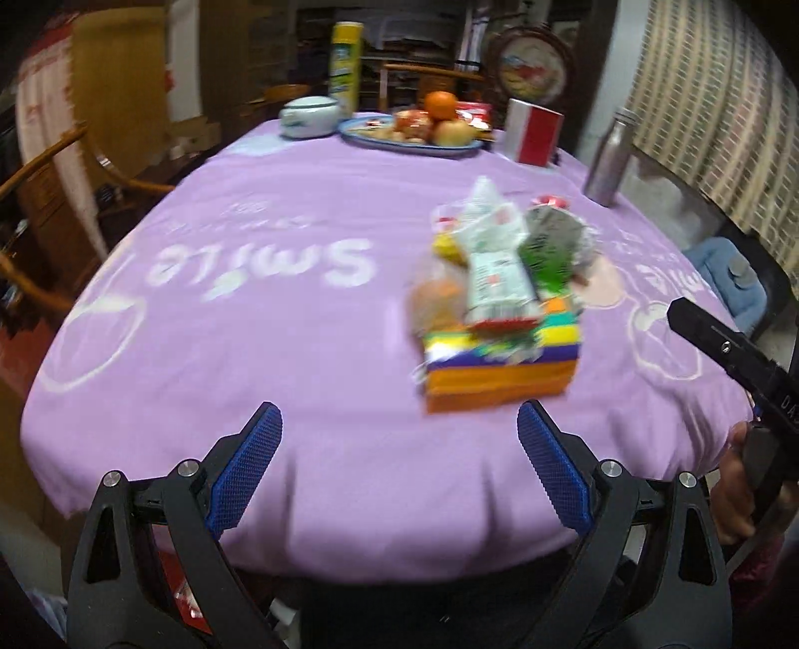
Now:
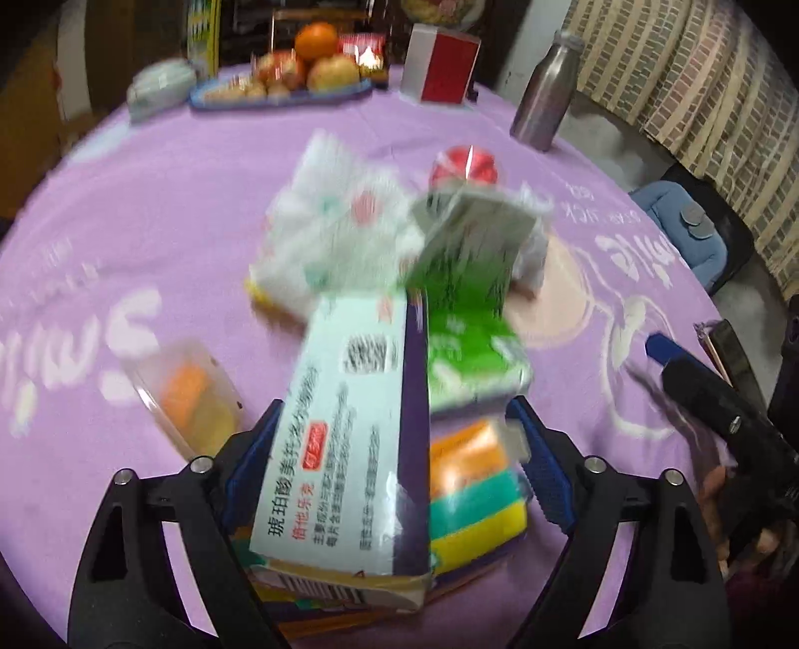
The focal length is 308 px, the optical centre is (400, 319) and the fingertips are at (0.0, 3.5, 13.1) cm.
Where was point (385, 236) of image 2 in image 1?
[510, 231]
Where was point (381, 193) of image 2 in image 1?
[509, 210]
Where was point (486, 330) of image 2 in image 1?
[557, 290]
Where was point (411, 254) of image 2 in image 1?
[521, 241]
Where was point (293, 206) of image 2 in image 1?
[473, 207]
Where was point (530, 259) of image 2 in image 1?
[583, 257]
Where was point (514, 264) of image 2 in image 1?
[573, 258]
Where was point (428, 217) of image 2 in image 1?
[533, 220]
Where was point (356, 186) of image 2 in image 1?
[499, 205]
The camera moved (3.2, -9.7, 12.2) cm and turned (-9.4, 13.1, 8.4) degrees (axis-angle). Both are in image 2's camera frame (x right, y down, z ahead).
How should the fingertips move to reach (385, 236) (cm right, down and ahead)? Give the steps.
In image 1: (510, 231)
Lens distortion: too large to triangulate
Depth ~ 14.0 cm
Right of the camera = (x - centre x) * depth / focal length = (385 - 400) * 14.0 / 308 = -0.7 cm
Down from the camera = (y - centre y) * depth / focal length = (236 - 319) * 14.0 / 308 = -3.8 cm
Offset = (right, down, depth) - fingertips = (-0.7, -3.8, 14.0) - (0.0, 3.5, 13.1) = (-0.7, -7.3, 0.9) cm
Is that point where the fingertips would close? no
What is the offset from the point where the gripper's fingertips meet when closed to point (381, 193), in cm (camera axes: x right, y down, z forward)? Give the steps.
In image 1: (509, 210)
Lens distortion: too large to triangulate
Depth ~ 14.0 cm
Right of the camera ~ -0.9 cm
Down from the camera ~ -6.1 cm
Offset = (right, down, depth) - fingertips = (-0.9, -6.1, 14.0) - (0.0, 3.5, 13.1) = (-0.9, -9.6, 0.9) cm
Is that point where the fingertips would close? no
